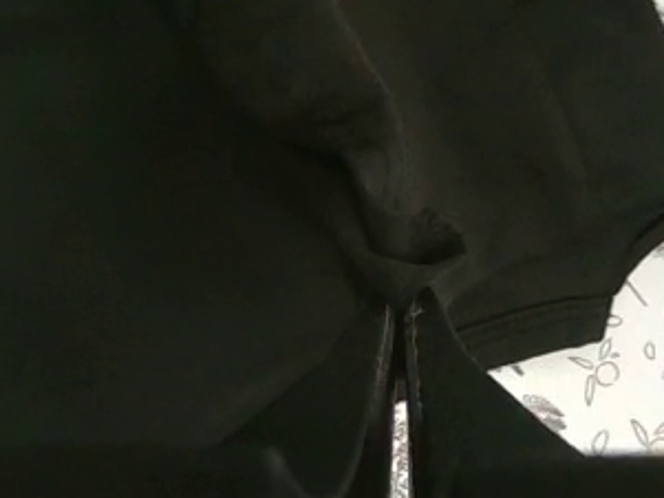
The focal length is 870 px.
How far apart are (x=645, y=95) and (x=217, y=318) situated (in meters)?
0.132

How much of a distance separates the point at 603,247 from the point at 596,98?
0.044 meters

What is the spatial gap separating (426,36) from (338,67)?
0.119ft

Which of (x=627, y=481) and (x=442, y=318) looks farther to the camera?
(x=442, y=318)

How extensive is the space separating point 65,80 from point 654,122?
0.510ft

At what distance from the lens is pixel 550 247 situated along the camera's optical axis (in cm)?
23.7

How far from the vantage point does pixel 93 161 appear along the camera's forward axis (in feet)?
0.734

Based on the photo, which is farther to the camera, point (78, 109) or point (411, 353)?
point (78, 109)

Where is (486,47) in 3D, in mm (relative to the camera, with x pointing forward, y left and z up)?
(223, -41, 53)

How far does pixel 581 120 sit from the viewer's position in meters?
0.228

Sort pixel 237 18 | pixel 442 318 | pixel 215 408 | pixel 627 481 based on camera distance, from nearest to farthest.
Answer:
pixel 627 481
pixel 442 318
pixel 237 18
pixel 215 408

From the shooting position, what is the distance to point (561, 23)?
22.4 cm

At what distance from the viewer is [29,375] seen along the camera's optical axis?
236mm

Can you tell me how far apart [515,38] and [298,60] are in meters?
0.062

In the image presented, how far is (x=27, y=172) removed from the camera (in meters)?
0.222

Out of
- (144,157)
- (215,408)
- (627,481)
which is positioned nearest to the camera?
(627,481)

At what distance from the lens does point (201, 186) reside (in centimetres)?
22.8

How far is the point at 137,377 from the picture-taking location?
24.0cm

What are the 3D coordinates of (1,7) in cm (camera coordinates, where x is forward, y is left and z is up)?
(21.0, 7.9, 5.8)

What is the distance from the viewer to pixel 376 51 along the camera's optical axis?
219 mm

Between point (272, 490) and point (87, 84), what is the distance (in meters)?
0.196

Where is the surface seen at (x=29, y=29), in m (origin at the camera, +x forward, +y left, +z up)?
(0.213, 0.073, 0.053)

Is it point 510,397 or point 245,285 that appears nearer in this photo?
point 510,397
